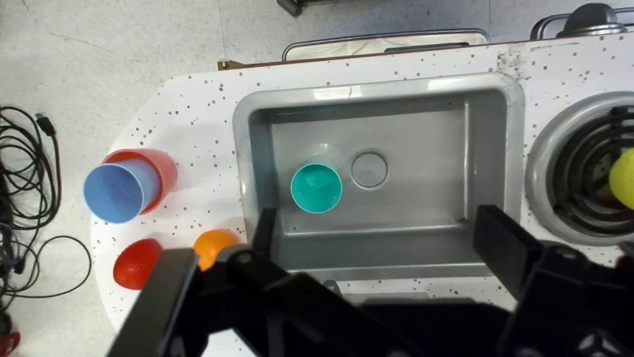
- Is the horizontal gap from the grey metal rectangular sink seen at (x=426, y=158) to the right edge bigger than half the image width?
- no
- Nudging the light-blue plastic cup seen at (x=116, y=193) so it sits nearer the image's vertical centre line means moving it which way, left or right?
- right
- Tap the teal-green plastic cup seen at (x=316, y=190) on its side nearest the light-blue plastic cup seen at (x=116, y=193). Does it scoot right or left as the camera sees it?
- right
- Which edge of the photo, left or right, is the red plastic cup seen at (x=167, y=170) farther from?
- right
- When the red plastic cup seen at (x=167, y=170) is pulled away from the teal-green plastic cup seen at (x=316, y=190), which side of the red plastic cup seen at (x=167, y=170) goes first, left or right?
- left
